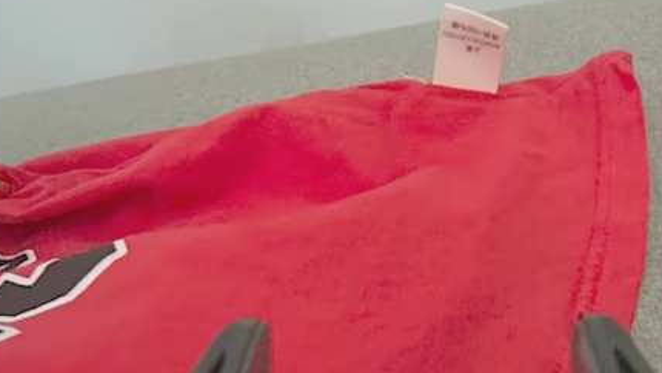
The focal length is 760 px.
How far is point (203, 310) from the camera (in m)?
0.190
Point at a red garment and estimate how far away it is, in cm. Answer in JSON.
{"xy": [407, 218], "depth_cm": 22.6}
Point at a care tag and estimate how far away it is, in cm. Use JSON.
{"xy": [468, 63], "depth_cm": 29.0}
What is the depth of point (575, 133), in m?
0.272
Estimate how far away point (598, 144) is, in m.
0.265
